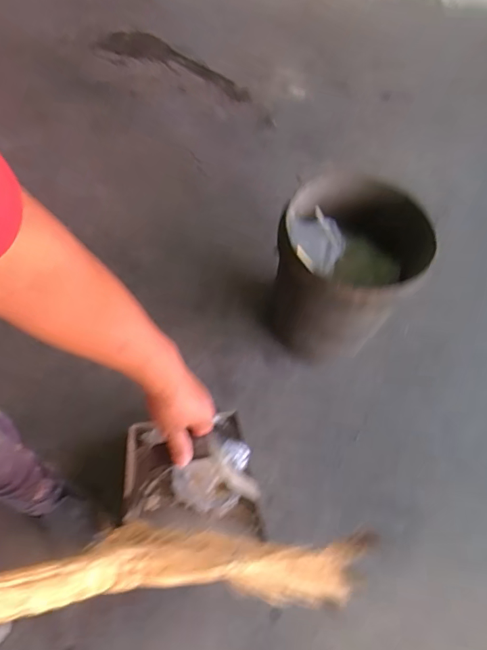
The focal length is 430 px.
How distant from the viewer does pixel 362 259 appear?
973 millimetres

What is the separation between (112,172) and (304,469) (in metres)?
1.103

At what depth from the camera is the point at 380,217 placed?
3.153 ft

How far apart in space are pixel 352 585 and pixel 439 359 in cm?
62.6

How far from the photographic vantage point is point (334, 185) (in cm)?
94.3

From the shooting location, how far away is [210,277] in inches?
50.51

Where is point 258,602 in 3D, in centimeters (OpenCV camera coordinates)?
(3.0, 56.3, 87.1)

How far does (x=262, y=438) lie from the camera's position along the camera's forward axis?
1.003 m

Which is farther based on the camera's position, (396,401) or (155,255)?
(155,255)

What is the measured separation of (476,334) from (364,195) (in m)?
0.565

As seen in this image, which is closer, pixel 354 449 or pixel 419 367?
pixel 354 449

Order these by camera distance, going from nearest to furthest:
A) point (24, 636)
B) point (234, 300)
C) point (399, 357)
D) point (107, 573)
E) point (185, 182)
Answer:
1. point (107, 573)
2. point (24, 636)
3. point (399, 357)
4. point (234, 300)
5. point (185, 182)

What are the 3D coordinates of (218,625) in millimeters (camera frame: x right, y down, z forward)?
(-49, 594, 850)

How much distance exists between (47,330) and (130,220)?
3.580 ft

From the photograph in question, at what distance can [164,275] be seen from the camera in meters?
1.279

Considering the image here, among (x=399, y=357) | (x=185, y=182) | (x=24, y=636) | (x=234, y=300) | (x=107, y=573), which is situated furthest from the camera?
(x=185, y=182)

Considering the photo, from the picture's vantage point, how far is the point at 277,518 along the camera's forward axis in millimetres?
958

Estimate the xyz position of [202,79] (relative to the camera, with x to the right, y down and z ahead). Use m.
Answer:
(-0.159, -0.957, 1.688)

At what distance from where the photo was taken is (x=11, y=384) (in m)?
1.030

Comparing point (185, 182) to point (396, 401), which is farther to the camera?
point (185, 182)

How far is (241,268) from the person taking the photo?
129.3 cm

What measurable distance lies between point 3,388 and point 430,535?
102.7cm

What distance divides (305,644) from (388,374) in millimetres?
601
